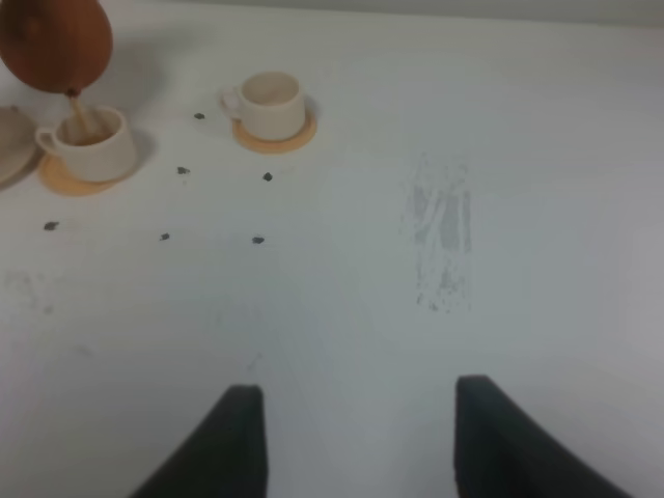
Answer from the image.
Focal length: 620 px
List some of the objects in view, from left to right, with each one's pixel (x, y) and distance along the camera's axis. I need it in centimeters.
1. round wooden coaster: [53, 172], 50.6 cm
2. white cup: [115, 157], 49.3 cm
3. round wooden coaster: [250, 142], 53.6 cm
4. white cup: [270, 106], 50.4 cm

